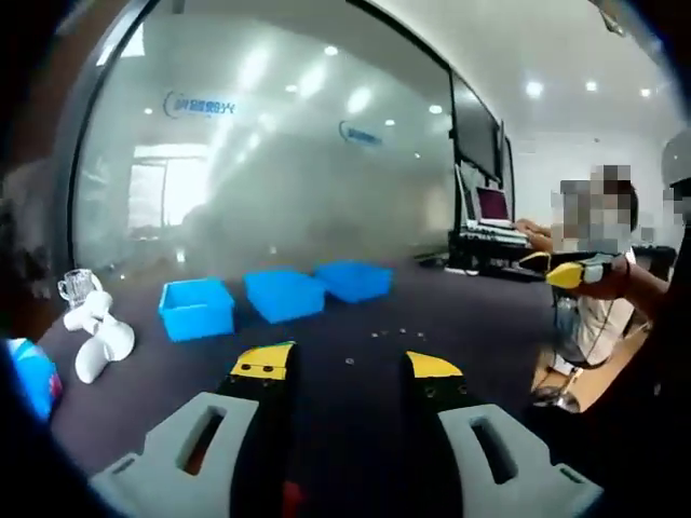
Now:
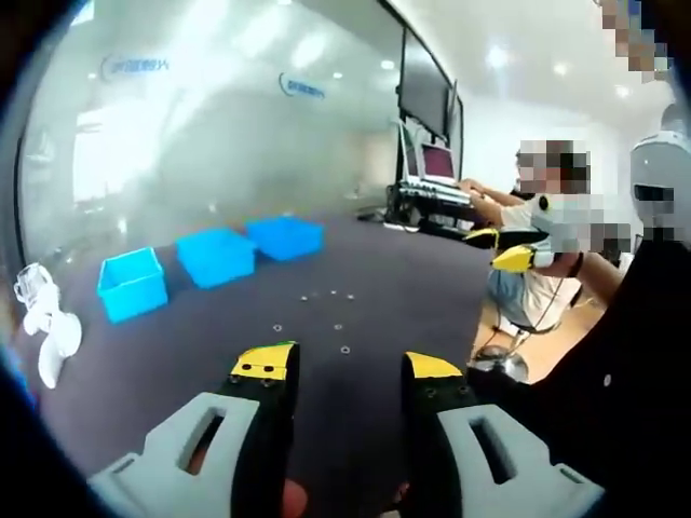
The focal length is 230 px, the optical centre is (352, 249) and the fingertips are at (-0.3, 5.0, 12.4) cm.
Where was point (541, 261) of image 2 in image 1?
[591, 277]
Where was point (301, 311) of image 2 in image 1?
[371, 346]
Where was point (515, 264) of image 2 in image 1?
[567, 280]
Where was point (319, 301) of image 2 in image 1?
[388, 337]
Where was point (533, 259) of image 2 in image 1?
[584, 275]
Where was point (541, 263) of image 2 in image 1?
[591, 279]
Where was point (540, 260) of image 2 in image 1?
[590, 276]
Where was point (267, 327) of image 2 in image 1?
[339, 360]
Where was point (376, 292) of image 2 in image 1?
[440, 331]
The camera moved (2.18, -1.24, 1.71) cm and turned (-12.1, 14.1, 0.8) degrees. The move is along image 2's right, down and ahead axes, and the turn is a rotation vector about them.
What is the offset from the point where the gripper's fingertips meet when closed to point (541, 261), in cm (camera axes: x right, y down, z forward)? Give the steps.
In image 1: (591, 277)
Lens distortion: too large to triangulate
Estimated depth ≈ 21.4 cm
Right of the camera ≈ 23.5 cm
Down from the camera ≈ 1.5 cm
From the fingertips = (right, down, depth) - fingertips = (23.5, 1.5, 21.4) - (-0.3, 5.0, 12.4) = (23.8, -3.5, 9.0) cm
Between the fingers? no
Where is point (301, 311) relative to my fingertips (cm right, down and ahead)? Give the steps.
In image 1: (371, 346)
Lens distortion: too large to triangulate
Estimated depth ≈ 28.6 cm
Right of the camera ≈ -6.6 cm
Down from the camera ≈ 8.0 cm
From the fingertips = (right, down, depth) - fingertips = (-6.6, 8.0, 28.6) - (-0.3, 5.0, 12.4) = (-6.3, 3.0, 16.2) cm
Between the fingers? no
